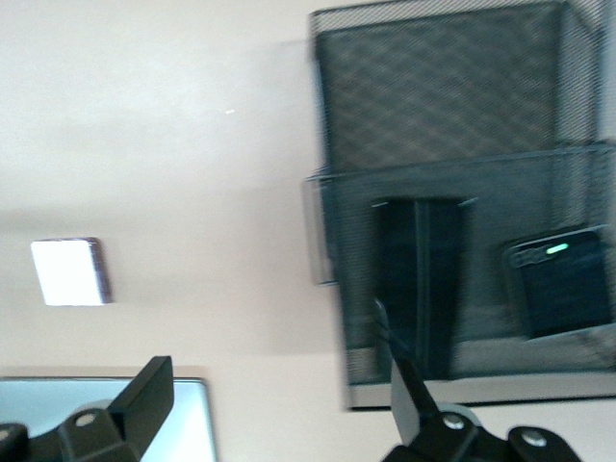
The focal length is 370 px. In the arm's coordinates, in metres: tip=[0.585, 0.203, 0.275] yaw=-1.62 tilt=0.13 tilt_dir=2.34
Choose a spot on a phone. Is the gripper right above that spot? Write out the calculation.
Phone: pixel (554, 273)
Going straight down, the gripper lands at: (319, 234)
Gap right in the picture ≈ 0.190 m
Gap up in the picture ≈ -0.001 m
Picture right, in the arm's axes = (cos(yaw), sin(yaw)) = (cos(-1.62), sin(-1.62)) = (-0.049, -0.999)
Picture up, in the arm's axes = (-sin(yaw), cos(yaw)) = (0.999, -0.049)
Move = gap right × picture right + gap up × picture up = 0.190 × (-0.049, -0.999) + (-0.001) × (0.999, -0.049) = (-0.010, -0.190) m
Goal = tip + move = (0.585, 0.203) + (-0.010, -0.190) = (0.575, 0.013) m
Distance to move = √((-0.010)² + (-0.190)²) = 0.190 m
Lined up (within 0.02 m)? 0.190 ≥ 0.02, so no
